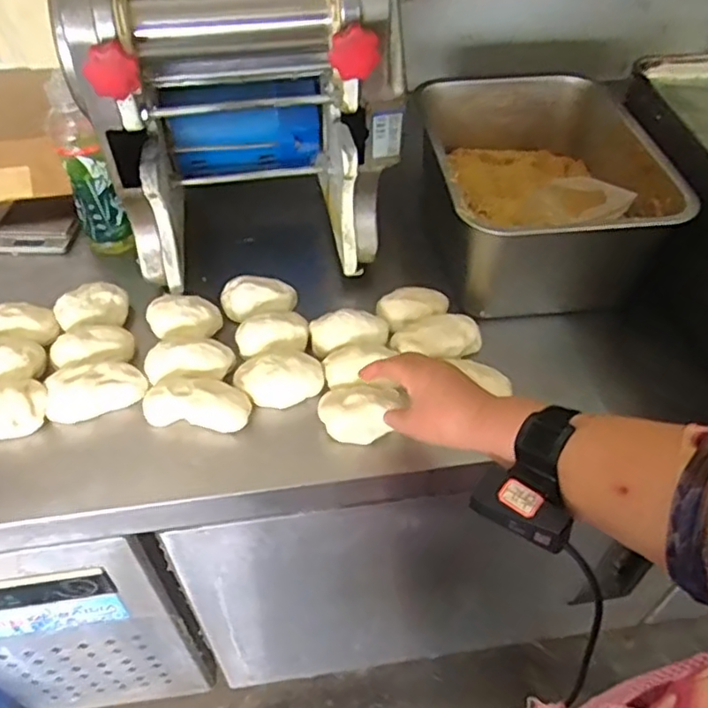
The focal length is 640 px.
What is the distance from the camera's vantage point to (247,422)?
2.200ft

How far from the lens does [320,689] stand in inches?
48.39

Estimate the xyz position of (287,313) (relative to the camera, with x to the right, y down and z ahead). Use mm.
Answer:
(-76, -46, 728)

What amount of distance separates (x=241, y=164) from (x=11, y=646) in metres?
0.69

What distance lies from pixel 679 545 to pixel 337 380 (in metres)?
0.38

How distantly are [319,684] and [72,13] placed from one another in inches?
46.23

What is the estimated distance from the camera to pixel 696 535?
37.5 centimetres

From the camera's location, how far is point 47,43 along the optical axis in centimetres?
60.5

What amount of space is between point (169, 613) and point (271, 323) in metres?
0.41

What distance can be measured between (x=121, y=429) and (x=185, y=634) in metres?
0.38

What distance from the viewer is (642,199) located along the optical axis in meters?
0.77

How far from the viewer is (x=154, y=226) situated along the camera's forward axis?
2.350 ft

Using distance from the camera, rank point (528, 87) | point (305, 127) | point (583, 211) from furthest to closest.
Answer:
point (528, 87), point (305, 127), point (583, 211)

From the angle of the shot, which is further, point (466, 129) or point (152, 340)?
point (466, 129)

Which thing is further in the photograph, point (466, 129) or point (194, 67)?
point (466, 129)

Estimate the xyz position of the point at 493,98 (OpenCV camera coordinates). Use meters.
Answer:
(0.195, -0.358, 0.895)

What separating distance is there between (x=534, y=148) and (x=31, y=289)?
0.73 m

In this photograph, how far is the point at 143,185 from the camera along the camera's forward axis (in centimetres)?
66.1

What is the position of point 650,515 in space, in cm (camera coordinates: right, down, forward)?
(18.4, 10.0, 39.7)

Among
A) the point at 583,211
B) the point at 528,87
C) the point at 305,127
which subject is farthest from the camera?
the point at 528,87

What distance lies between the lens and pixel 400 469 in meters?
0.66

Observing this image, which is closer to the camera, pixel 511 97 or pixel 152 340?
pixel 152 340

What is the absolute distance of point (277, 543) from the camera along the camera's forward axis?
2.361ft
